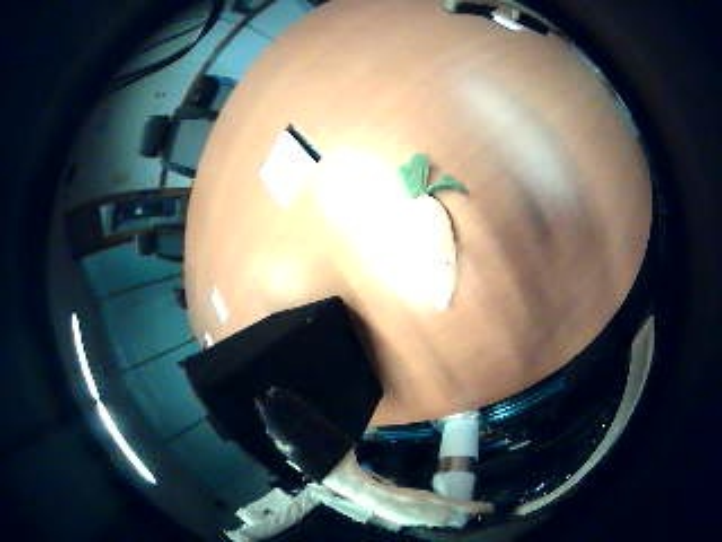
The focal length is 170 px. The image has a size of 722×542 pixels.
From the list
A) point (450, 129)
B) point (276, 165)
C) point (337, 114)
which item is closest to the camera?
point (450, 129)

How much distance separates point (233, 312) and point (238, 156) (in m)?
0.624

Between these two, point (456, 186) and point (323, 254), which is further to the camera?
point (323, 254)

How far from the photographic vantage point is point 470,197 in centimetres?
20.8

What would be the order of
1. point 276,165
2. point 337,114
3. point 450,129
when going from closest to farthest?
point 450,129 → point 337,114 → point 276,165

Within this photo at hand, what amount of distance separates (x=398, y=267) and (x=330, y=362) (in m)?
0.194

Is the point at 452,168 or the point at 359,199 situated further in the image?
the point at 359,199

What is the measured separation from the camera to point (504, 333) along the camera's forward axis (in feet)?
0.707

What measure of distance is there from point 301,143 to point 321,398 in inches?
19.49

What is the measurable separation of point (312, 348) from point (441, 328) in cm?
21.5

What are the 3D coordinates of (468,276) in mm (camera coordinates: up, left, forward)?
(-16, -169, 232)

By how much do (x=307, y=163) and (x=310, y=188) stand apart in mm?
56

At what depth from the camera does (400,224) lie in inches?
10.36

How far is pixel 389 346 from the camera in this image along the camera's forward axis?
31.7 cm

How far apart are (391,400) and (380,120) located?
59.7 centimetres

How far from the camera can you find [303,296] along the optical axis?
0.394 metres

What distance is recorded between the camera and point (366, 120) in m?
0.245

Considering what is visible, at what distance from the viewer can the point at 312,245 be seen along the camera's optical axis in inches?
13.75

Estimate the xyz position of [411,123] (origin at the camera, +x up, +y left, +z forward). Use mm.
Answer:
(233, -87, 215)

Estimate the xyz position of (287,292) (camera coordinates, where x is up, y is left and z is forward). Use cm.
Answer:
(-6.7, 18.2, 41.7)

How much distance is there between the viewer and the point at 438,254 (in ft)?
0.644

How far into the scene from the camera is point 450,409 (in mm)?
282

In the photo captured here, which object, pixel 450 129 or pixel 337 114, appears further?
pixel 337 114
